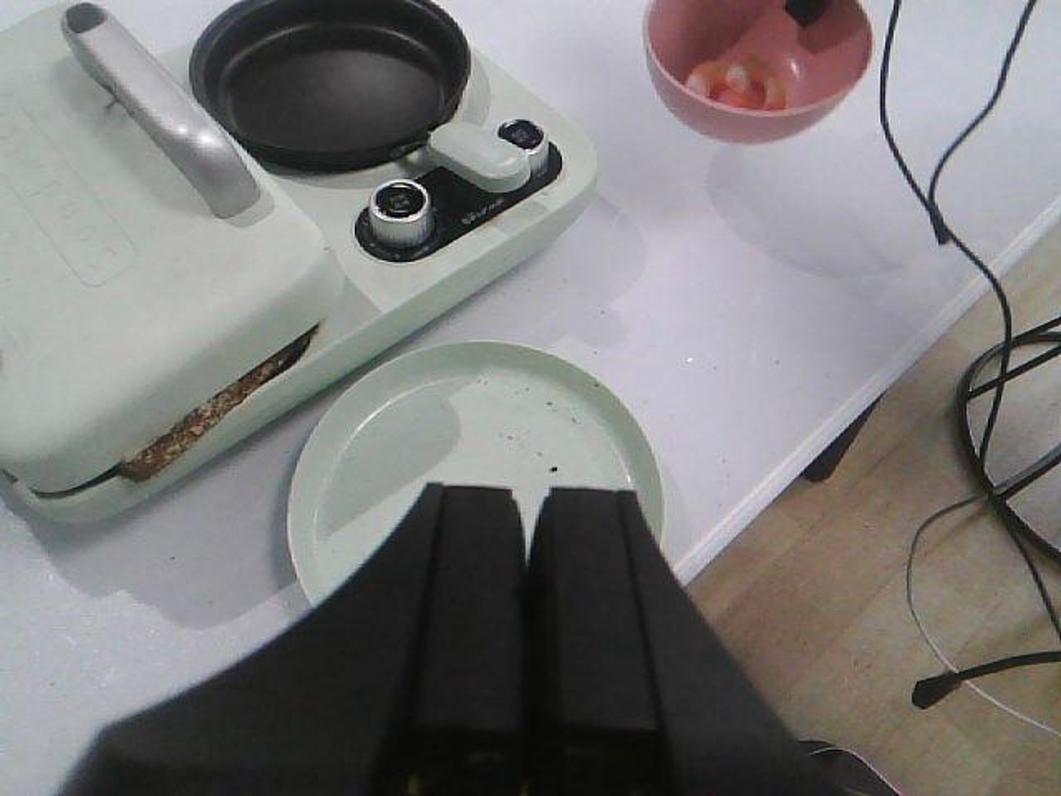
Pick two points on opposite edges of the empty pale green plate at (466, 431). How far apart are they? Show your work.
Actual size ≈ 18.1 cm
Opposite edges: (289, 493), (634, 418)
Apparent size = sqrt((634 - 289)^2 + (493 - 418)^2) = 353 px
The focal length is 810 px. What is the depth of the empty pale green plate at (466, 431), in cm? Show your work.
Distance from the camera = focal length * actual size / apparent size = 810 * 18.1 / 353 = 41.5 cm
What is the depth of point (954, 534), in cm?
131.7
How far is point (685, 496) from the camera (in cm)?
43.1
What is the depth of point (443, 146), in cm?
43.5
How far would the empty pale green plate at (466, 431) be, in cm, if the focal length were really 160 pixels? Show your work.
Distance from the camera = focal length * actual size / apparent size = 160 * 18.1 / 353 = 8.2 cm
